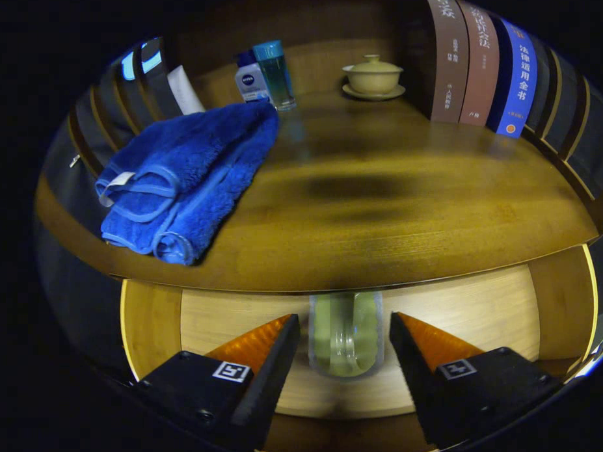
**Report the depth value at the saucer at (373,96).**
I'd estimate 0.213 meters.

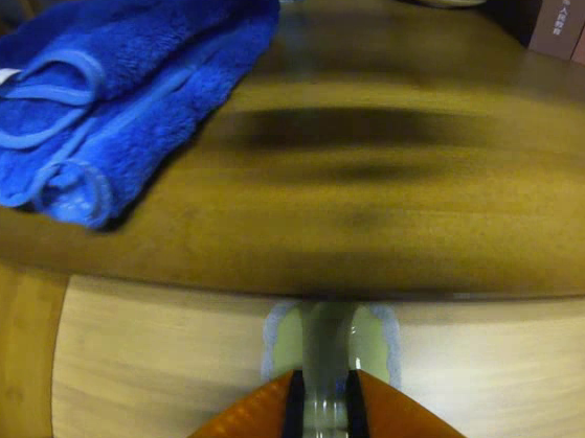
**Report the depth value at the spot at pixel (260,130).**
I'd estimate 0.140 meters.

